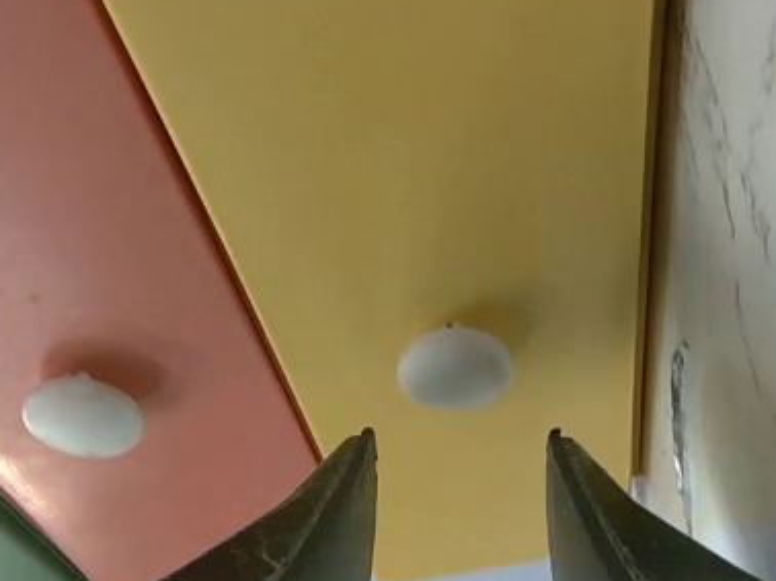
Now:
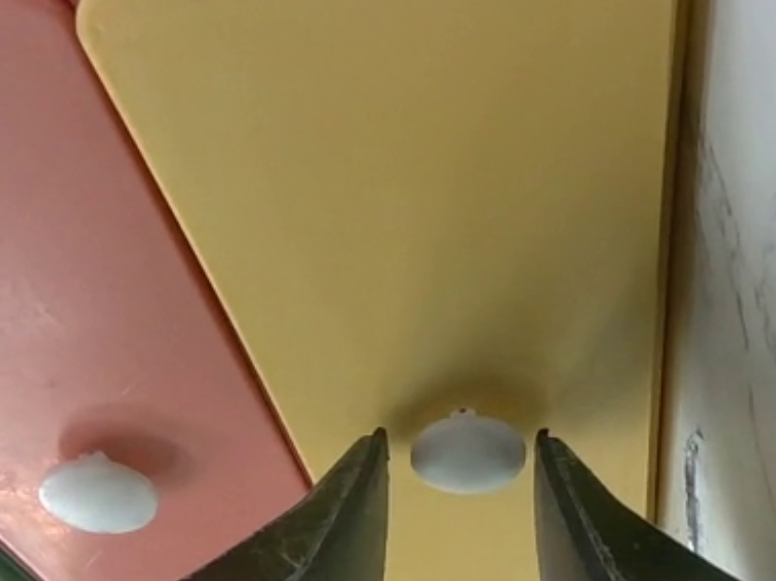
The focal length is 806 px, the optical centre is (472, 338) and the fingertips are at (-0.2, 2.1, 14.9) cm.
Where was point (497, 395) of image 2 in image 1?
[486, 307]
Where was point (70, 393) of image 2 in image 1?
[52, 307]
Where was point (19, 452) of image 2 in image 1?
[0, 372]
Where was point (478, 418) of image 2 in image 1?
[465, 331]
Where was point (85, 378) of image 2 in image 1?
[67, 292]
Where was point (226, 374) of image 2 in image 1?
[212, 287]
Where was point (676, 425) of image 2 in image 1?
[661, 344]
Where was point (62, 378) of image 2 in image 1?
[44, 292]
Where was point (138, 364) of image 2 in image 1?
[121, 276]
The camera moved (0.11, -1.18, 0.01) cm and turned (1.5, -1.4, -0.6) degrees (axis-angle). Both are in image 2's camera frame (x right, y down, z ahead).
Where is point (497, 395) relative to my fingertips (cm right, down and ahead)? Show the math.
Same point in image 1: (486, 307)
Lens distortion: small
Without the rotation = (486, 307) rotated by (-1.5, 1.4, 0.6) degrees = (506, 328)
Parallax in y = 328 − 395 = -67 px
Pixels from centre = 328 − 338 = -10 px
Depth = (focal length × move down − pixels from centre × move ahead) / parallax = (806 × (-1.18) − (-10) × 0.01) / (-67) = (-951.08 − (-0.1)) / (-67) = -950.98 / (-67) = 14.2 cm
Right of the camera = (x − centre x) × depth / focal length = (497 − 472) × 14.2 / 806 = 0.4 cm
Down from the camera = (y − centre y) × depth / focal length = (395 − 338) × 14.2 / 806 = 1.0 cm
Offset = (right, down, depth) − fingertips = (0.4, 1.0, 14.2) − (-0.2, 2.1, 14.9) = (0.6, -1.1, -0.7) cm
Is that point where the fingertips would close? maybe
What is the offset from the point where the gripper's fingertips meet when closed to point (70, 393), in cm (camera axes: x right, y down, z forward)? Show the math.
Same point in image 1: (52, 307)
Lens distortion: small
Without the rotation = (52, 307) rotated by (-1.5, 1.4, 0.6) degrees = (77, 324)
Parallax in y = 324 − 393 = -69 px
Pixels from centre = 324 − 338 = -14 px
Depth = (focal length × move down − pixels from centre × move ahead) / parallax = (806 × (-1.18) − (-14) × 0.01) / (-69) = (-951.08 − (-0.14)) / (-69) = -950.94 / (-69) = 13.8 cm
Right of the camera = (x − centre x) × depth / focal length = (70 − 472) × 13.8 / 806 = -6.9 cm
Down from the camera = (y − centre y) × depth / focal length = (393 − 338) × 13.8 / 806 = 0.9 cm
Offset = (right, down, depth) − fingertips = (-6.9, 0.9, 13.8) − (-0.2, 2.1, 14.9) = (-6.7, -1.2, -1.1) cm
Is that point where the fingertips would close? no
